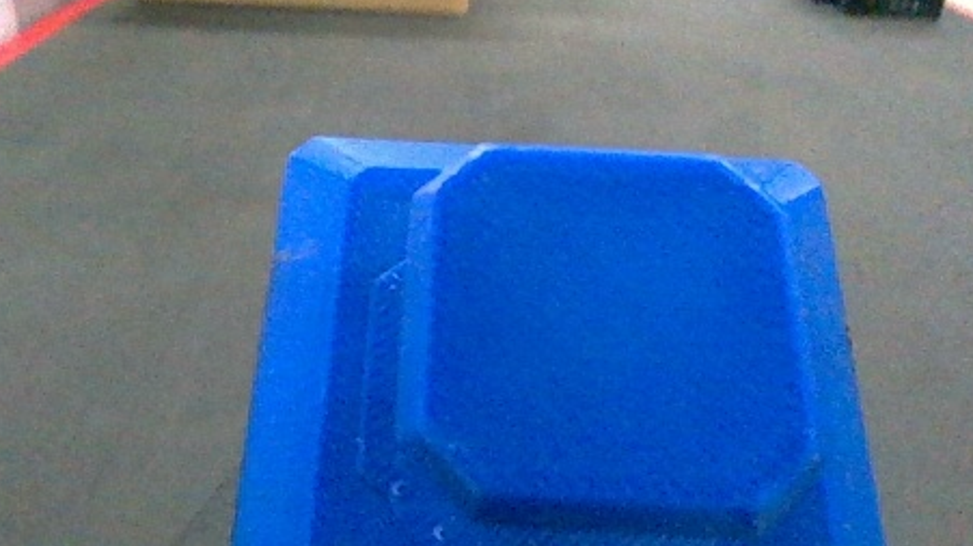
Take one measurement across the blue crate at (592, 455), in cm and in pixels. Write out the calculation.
True span ≈ 4.7 cm
Opposite edges: (248, 440), (867, 467)
Span in the image = √((867 − 248)² + (467 − 440)²) = 620 px
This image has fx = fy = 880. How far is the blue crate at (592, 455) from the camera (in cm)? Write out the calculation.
Distance from the camera = focal length × true span ÷ span in the image = 880 × 4.7 ÷ 620 = 6.7 cm
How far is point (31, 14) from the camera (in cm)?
109.9
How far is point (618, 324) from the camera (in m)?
0.06
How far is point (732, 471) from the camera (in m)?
0.06
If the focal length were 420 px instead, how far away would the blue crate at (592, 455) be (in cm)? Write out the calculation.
Distance from the camera = focal length × true span ÷ span in the image = 420 × 4.7 ÷ 620 = 3.2 cm
